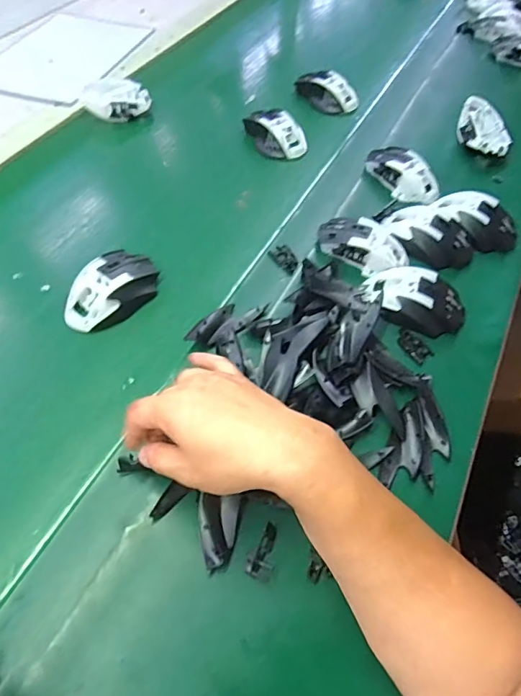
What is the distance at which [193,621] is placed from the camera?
374 mm

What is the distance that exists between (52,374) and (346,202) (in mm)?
438

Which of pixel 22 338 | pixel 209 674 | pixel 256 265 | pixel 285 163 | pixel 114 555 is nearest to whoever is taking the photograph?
pixel 209 674

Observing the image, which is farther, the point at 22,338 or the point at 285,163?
the point at 285,163

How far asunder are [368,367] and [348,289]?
0.337 feet

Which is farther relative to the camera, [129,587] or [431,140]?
[431,140]

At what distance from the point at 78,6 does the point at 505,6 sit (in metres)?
0.850

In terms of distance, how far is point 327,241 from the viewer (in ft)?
1.936

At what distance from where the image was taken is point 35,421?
1.532ft

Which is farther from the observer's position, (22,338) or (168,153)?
(168,153)

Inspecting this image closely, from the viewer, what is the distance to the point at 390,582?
314mm

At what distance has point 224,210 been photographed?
2.086ft

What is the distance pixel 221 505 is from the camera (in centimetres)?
41.3

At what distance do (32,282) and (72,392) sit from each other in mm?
160

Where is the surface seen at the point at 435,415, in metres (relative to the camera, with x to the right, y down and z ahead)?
(0.175, 0.068, 0.478)

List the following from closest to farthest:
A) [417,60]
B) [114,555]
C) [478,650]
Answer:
[478,650] < [114,555] < [417,60]

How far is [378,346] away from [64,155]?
1.740ft

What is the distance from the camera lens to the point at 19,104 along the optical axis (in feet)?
2.395

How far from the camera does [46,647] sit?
1.165 feet

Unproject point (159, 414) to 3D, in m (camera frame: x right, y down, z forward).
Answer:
(-0.075, 0.049, 0.351)

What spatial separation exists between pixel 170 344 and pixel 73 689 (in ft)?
1.011

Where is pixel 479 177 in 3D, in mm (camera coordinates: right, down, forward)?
(334, -259, 726)

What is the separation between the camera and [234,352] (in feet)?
1.591
